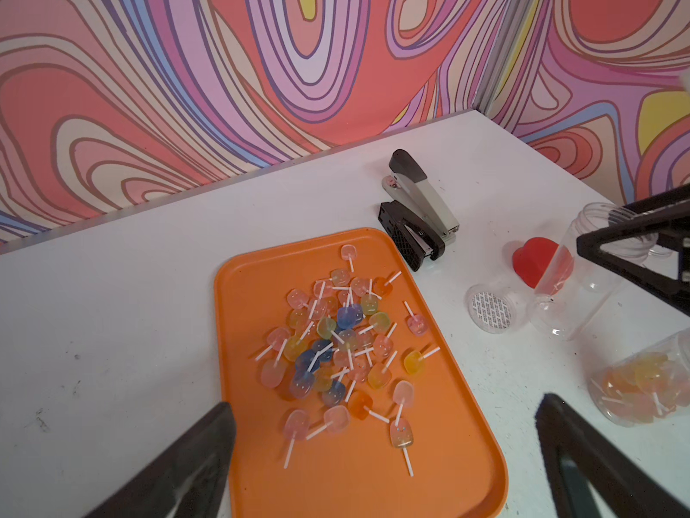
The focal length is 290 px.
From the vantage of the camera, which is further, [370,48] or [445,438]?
[370,48]

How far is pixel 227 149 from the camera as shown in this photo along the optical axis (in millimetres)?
462

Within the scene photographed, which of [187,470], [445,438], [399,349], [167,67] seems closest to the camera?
[187,470]

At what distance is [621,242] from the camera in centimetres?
19.6

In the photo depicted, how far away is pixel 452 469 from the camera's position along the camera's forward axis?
25.1cm

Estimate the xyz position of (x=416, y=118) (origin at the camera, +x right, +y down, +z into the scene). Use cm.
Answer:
(16.3, -29.4, 63.1)

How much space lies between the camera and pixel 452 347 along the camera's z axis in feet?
1.050

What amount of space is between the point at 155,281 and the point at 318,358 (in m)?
0.208

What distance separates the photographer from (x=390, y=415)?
0.900 feet

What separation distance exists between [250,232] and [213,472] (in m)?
0.341

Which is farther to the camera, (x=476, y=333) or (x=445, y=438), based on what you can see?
(x=476, y=333)

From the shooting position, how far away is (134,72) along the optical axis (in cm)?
35.3

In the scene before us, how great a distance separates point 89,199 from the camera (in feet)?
1.350

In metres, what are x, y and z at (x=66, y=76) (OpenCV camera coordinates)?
(-0.286, -0.178, 0.330)

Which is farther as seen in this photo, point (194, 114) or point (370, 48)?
point (370, 48)

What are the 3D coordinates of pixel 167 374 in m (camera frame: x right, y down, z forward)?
(-0.166, 0.102, 0.296)

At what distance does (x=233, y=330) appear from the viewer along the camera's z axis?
0.317 meters

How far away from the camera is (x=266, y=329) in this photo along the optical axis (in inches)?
12.56

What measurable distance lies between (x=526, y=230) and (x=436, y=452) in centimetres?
34.0

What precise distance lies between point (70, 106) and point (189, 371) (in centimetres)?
30.1

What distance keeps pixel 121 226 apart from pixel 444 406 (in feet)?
1.431

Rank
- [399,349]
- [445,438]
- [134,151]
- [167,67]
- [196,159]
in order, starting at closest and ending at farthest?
[445,438], [399,349], [167,67], [134,151], [196,159]

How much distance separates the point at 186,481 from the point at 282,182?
427mm
